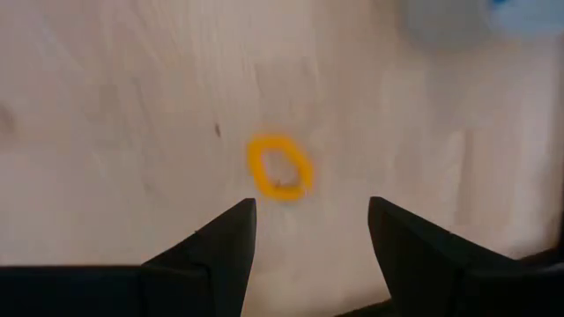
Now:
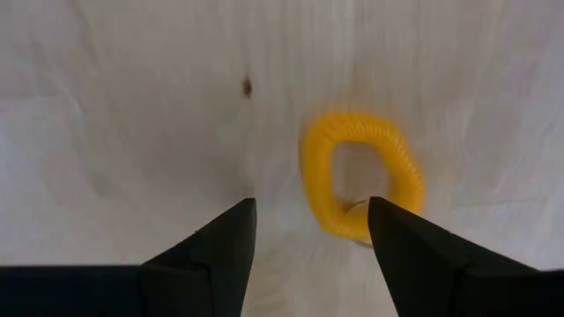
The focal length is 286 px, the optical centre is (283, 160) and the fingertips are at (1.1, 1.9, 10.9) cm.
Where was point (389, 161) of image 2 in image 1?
[291, 157]
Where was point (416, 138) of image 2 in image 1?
[303, 146]
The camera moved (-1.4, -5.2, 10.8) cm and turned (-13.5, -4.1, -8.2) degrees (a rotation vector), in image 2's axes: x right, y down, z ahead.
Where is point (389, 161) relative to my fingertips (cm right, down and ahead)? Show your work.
Same point in image 1: (291, 157)
Lens distortion: small
With the camera's turn undone = (291, 157) rotated by (13.5, 4.1, 8.2) degrees = (317, 91)
Parallax in x = 317 − 389 = -72 px
Pixels from centre = 317 − 283 = 34 px
Depth = (focal length × move right − pixels from centre × move ahead) ÷ parallax = (286 × (-1.4) − 34 × 10.8) ÷ (-72) = (-400.4 − 367.2) ÷ (-72) = -767.6 ÷ (-72) = 10.7 cm
Right of the camera = (x − centre x) × depth ÷ focal length = (389 − 283) × 10.7 ÷ 286 = 4.0 cm
Down from the camera = (y − centre y) × depth ÷ focal length = (161 − 160) × 10.7 ÷ 286 = 0.0 cm
From the fingertips = (right, down, depth) − fingertips = (4.0, 0.0, 10.7) − (1.1, 1.9, 10.9) = (2.9, -1.9, -0.2) cm
Between the fingers? maybe
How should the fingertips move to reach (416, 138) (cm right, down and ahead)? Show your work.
Same point in image 1: (303, 146)
Lens distortion: small
With the camera's turn undone = (303, 146) rotated by (13.5, 4.1, 8.2) degrees = (332, 81)
Parallax in x = 332 − 416 = -84 px
Pixels from centre = 332 − 283 = 49 px
Depth = (focal length × move right − pixels from centre × move ahead) ÷ parallax = (286 × (-1.4) − 49 × 10.8) ÷ (-84) = (-400.4 − 529.2) ÷ (-84) = -929.6 ÷ (-84) = 11.1 cm
Right of the camera = (x − centre x) × depth ÷ focal length = (416 − 283) × 11.1 ÷ 286 = 5.2 cm
Down from the camera = (y − centre y) × depth ÷ focal length = (138 − 160) × 11.1 ÷ 286 = -0.9 cm
From the fingertips = (right, down, depth) − fingertips = (5.2, -0.9, 11.1) − (1.1, 1.9, 10.9) = (4.1, -2.8, 0.2) cm
Between the fingers? no
